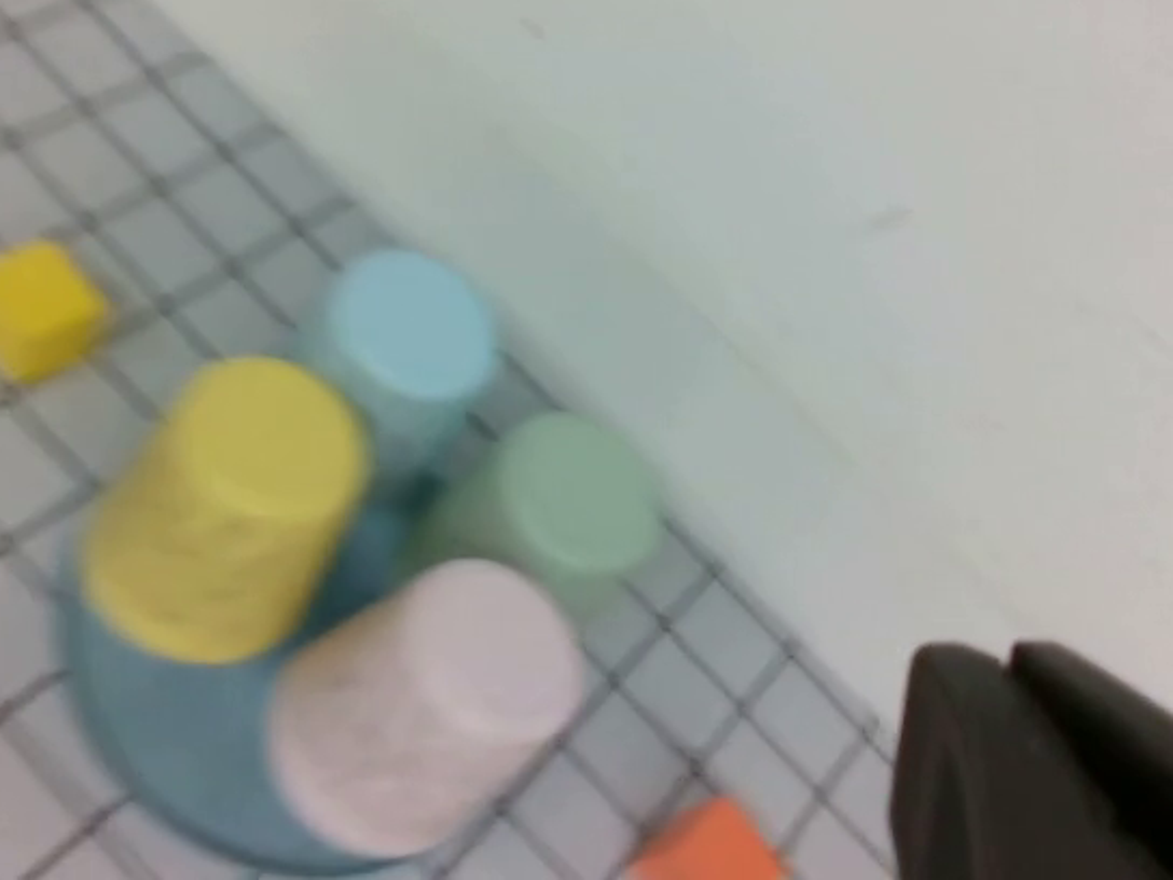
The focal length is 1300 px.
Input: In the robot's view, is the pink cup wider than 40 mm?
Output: Yes
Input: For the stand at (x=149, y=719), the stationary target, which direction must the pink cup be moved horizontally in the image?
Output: left
